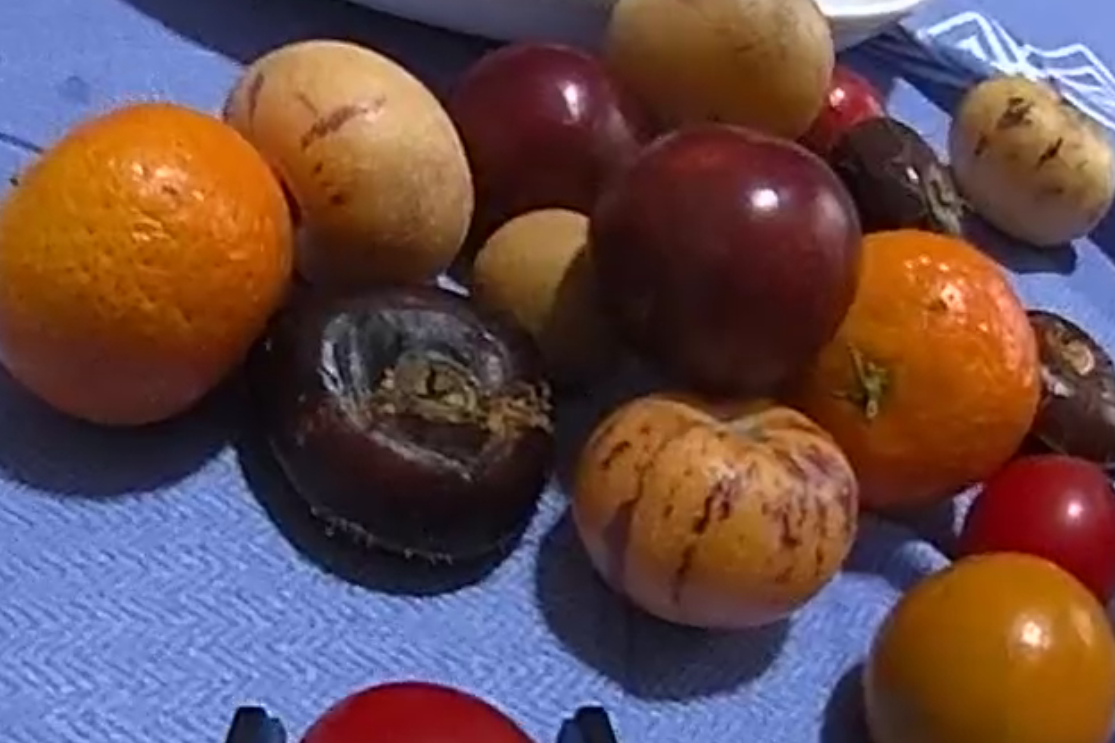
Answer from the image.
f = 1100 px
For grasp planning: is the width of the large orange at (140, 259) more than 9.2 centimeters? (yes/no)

no

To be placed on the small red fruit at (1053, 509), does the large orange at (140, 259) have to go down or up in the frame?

down

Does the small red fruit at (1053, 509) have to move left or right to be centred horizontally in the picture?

left

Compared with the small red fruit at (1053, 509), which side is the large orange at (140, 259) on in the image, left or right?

left

